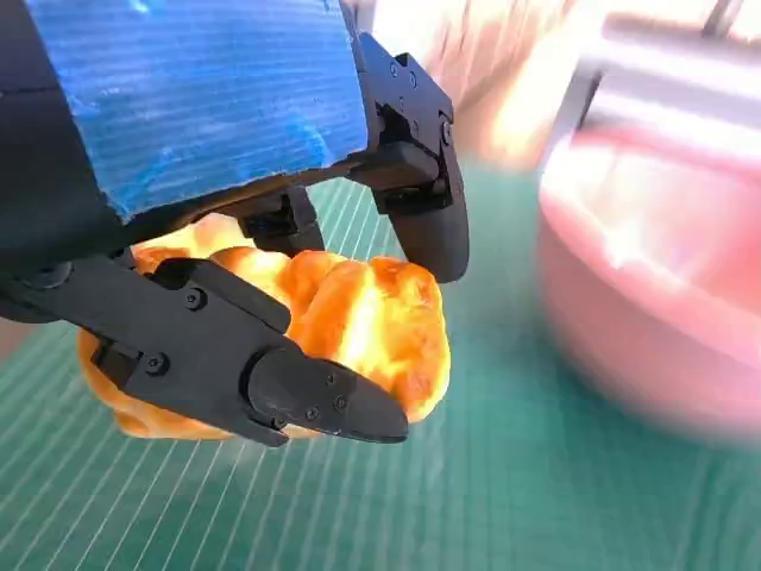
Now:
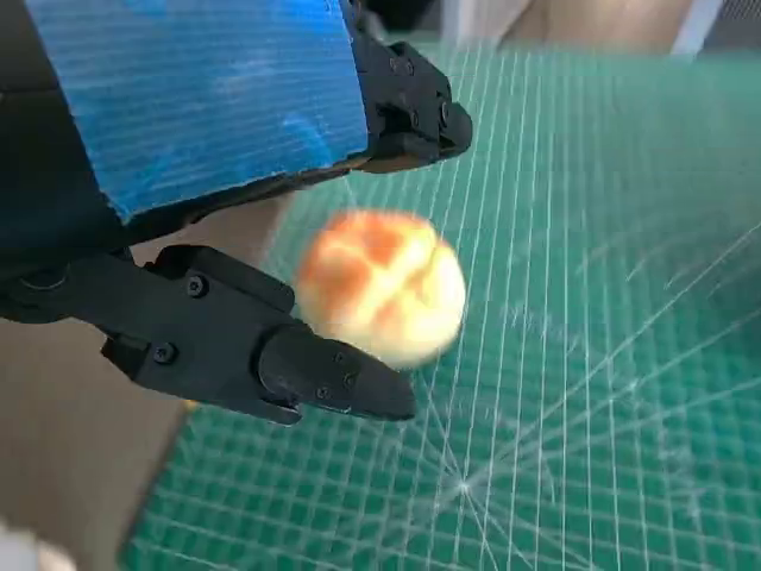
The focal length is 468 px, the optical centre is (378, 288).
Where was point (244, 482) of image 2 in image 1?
[37, 417]
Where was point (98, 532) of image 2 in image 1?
out of view
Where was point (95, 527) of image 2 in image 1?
out of view
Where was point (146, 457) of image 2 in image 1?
out of view
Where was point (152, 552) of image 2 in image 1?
out of view
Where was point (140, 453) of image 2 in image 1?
out of view
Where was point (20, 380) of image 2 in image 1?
out of view
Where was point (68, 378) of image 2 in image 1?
out of view
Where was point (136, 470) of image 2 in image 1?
out of view
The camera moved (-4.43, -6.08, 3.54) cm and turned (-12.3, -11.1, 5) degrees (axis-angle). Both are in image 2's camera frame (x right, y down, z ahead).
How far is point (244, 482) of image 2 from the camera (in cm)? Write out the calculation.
In image 1: (37, 417)
Lens distortion: small
Corrected for the turn = (37, 417) rotated by (12.3, 11.1, -5) degrees = (176, 327)
Disparity in y = 327 - 482 = -155 px
Pixels from centre = 327 - 288 = 39 px
Depth = (focal length × move down - pixels from centre × move ahead) / disparity = (468 × (-6.08) - 39 × 3.54) / (-155) = (-2845.44 - 138.06) / (-155) = -2983.5 / (-155) = 19.2 cm
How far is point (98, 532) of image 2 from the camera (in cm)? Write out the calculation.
In image 1: out of view, so can't triangulate
Depth by eye ≈ 18.5 cm
